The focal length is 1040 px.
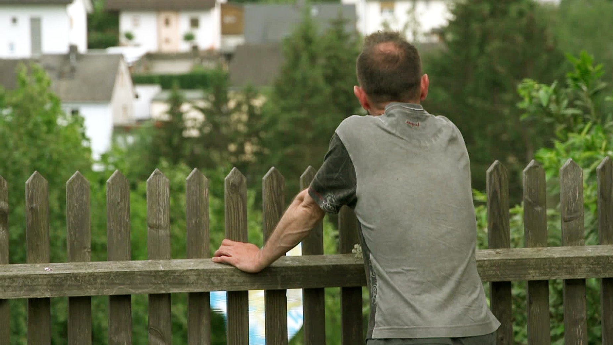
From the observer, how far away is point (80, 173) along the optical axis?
3.61 m

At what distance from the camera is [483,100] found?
3971cm

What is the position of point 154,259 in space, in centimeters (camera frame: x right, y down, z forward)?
(-55, 31, 376)

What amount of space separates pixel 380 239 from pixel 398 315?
0.24 meters

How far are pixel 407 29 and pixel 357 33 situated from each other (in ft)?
9.54

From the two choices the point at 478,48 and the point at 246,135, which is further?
the point at 246,135

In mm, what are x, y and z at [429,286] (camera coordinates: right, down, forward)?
(368, 339, 3105)

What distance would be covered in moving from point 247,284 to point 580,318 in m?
1.31

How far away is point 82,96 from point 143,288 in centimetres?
7159

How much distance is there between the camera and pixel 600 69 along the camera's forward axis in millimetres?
5849

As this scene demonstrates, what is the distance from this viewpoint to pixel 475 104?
128 feet

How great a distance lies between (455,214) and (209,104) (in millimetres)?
49942

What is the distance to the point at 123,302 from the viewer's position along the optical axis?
12.3 ft

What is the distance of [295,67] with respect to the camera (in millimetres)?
48285

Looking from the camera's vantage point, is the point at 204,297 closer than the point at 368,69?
No

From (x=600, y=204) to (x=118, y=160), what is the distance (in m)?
34.5

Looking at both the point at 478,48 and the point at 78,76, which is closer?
the point at 478,48

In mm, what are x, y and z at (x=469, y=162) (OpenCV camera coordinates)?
(527, -32, 3370)

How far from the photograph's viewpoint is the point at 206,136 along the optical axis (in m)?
51.1

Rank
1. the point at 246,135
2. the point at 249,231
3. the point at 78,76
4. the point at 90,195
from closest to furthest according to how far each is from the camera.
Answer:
the point at 90,195 < the point at 249,231 < the point at 246,135 < the point at 78,76

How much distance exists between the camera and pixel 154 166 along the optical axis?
47.8 metres

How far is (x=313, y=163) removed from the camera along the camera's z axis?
1736 inches

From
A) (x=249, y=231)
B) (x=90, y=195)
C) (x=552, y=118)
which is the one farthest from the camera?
(x=249, y=231)
